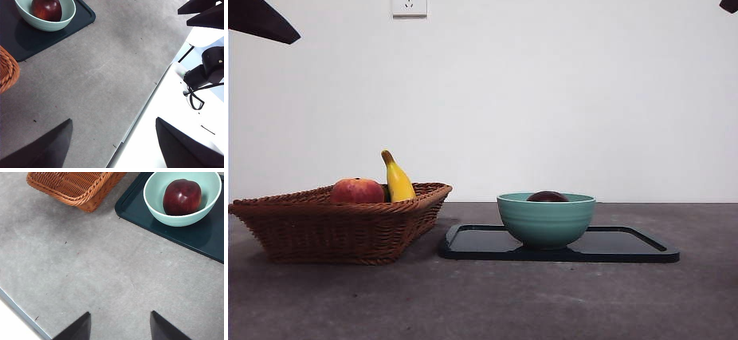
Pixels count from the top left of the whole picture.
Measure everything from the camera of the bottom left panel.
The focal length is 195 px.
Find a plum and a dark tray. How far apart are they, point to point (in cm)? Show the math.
Plum: at (182, 196), depth: about 30.9 cm
Dark tray: at (220, 241), depth: about 32.0 cm
Gap across the image: about 9.4 cm
Depth gap = 32.0 - 30.9 = 1.1 cm
Total distance = sqrt(gap across the image^2 + depth gap^2) = sqrt(9.4^2 + 1.1^2) = 9.5 cm
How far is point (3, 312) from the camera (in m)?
0.373
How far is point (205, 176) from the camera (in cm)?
33.2
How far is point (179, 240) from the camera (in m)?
0.334
